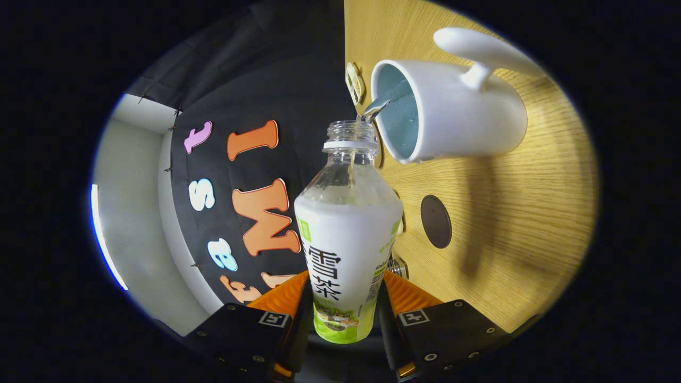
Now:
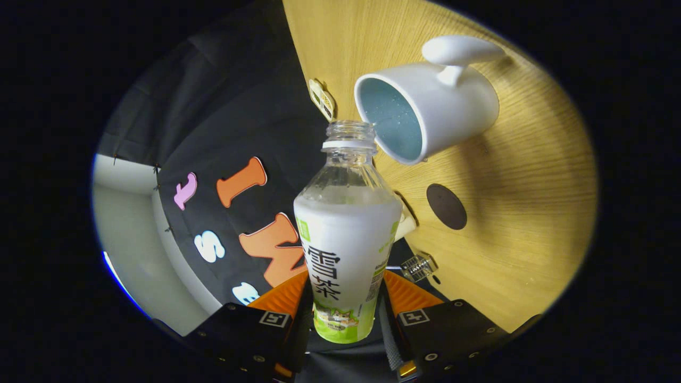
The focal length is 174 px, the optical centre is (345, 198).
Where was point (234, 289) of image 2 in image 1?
[210, 243]
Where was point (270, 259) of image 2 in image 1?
[254, 222]
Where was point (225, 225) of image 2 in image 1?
[223, 177]
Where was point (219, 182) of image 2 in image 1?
[232, 135]
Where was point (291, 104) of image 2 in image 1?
[328, 79]
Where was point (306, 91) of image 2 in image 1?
[342, 73]
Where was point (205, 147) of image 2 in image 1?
[230, 99]
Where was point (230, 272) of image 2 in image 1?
[212, 224]
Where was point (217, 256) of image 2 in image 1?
[205, 206]
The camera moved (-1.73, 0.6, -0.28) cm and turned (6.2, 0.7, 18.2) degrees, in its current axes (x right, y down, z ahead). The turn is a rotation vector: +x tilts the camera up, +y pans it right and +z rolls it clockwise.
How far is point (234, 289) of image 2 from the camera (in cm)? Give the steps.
Same point in image 1: (210, 243)
Lens distortion: too large to triangulate
Estimated depth ≈ 70.4 cm
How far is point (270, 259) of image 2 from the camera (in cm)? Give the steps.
Same point in image 1: (254, 222)
Lens distortion: too large to triangulate
Estimated depth ≈ 68.2 cm
